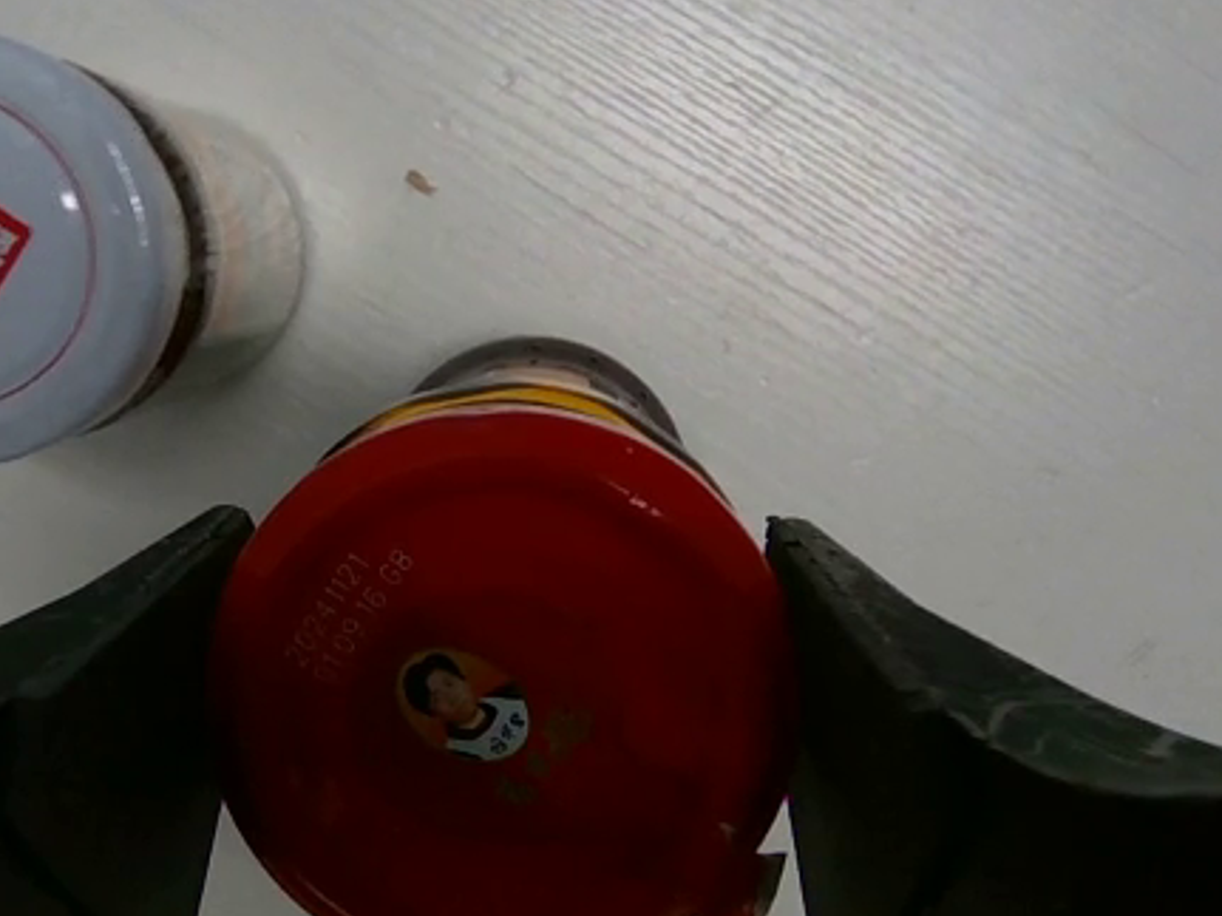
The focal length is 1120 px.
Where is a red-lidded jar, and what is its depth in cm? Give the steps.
Location: (506, 673)
Opposite edges: (218, 725), (779, 607)
Size in the image = √((779 − 218)² + (725 − 607)²) = 573 px
True size ≈ 5.9 cm
Distance from the camera = focal length × true size ÷ size in the image = 1120 × 5.9 ÷ 573 = 11.5 cm
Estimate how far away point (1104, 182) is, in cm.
24.4
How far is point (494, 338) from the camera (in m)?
0.248
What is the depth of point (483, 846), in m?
0.114
